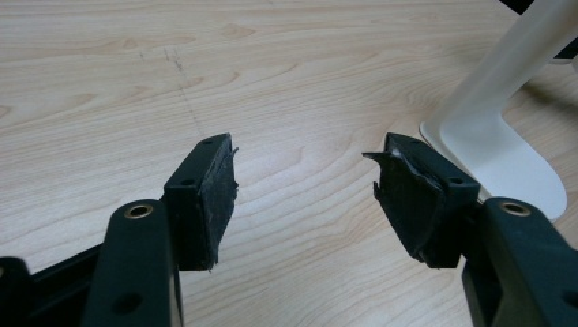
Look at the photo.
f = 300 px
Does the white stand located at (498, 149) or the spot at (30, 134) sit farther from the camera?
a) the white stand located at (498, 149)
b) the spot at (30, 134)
a

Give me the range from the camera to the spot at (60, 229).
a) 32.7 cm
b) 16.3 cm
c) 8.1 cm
b

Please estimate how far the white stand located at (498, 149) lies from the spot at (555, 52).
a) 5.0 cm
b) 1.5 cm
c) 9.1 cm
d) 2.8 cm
c

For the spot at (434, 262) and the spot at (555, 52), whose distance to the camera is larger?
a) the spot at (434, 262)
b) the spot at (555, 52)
b

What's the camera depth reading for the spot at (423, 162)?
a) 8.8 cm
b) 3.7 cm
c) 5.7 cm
a

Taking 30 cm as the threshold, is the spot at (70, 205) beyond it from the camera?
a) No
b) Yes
a

